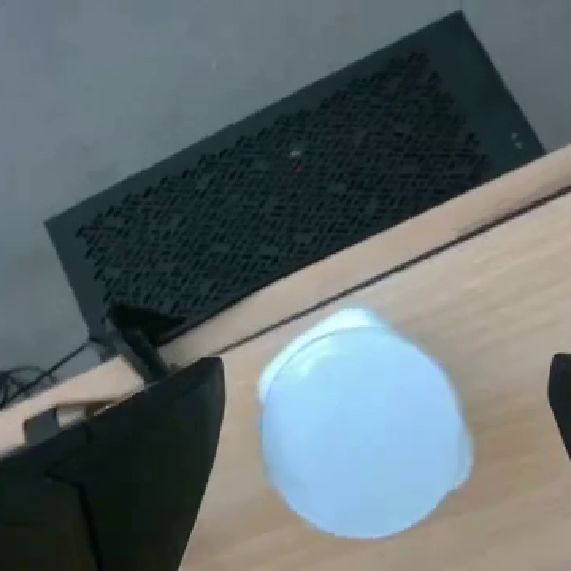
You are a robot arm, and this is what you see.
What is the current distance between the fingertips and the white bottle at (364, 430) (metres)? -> Distance is 0.012 metres.
